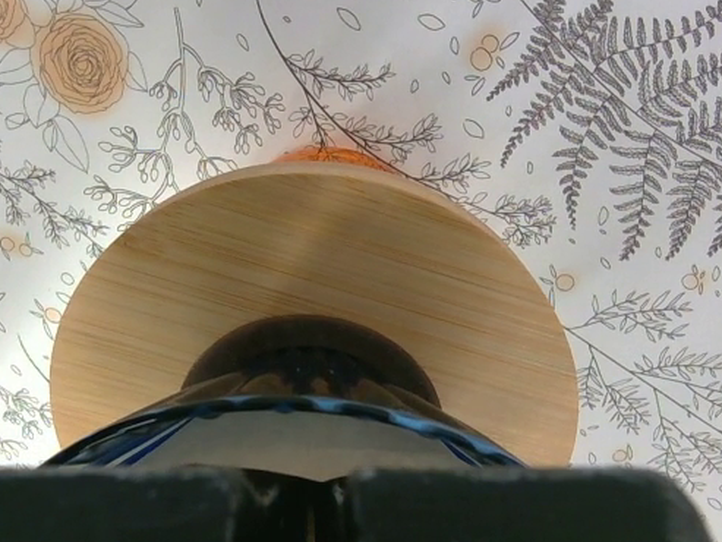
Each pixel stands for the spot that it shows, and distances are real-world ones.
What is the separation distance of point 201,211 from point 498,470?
0.087 meters

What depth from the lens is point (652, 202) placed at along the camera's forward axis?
25.7cm

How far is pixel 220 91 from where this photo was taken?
237 millimetres

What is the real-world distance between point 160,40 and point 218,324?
16.0cm

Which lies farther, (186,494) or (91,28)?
(91,28)

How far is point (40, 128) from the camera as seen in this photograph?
24.0 centimetres

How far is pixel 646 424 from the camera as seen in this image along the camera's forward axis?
0.982 feet

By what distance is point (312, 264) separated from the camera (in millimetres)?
114

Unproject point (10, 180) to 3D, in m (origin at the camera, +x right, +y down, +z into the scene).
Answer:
(-0.158, -0.041, 0.248)

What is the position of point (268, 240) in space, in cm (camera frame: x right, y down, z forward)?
(-1.8, -0.6, 11.1)

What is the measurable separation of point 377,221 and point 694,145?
19.7cm

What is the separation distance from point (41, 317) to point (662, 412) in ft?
1.035

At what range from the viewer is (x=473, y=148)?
0.247m

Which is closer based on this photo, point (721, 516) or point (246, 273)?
point (246, 273)

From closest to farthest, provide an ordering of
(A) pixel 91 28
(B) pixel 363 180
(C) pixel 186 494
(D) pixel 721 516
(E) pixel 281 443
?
(C) pixel 186 494
(E) pixel 281 443
(B) pixel 363 180
(A) pixel 91 28
(D) pixel 721 516

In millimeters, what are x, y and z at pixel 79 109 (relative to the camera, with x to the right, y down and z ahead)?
(-120, -69, 238)

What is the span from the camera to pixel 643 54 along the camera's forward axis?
235 millimetres

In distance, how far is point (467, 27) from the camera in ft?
0.755

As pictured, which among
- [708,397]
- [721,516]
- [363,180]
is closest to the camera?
[363,180]

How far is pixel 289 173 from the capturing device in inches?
4.18

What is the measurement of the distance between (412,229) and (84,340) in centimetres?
7.4

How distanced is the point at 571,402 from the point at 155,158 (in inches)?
7.70

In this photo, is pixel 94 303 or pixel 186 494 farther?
pixel 94 303
